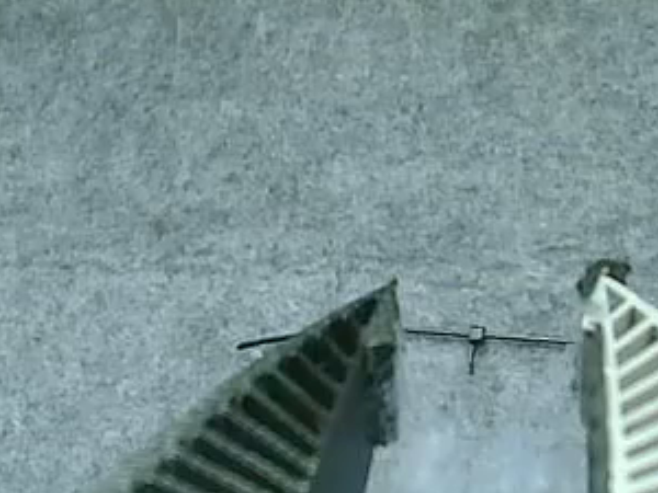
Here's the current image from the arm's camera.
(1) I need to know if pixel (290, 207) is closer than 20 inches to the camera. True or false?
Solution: True
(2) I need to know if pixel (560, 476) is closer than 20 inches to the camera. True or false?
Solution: True
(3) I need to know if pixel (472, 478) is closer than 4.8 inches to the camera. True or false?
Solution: False
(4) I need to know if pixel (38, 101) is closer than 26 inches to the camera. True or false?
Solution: True
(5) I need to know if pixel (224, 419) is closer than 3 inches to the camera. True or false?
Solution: False
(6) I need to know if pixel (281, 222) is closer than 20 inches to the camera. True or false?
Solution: True
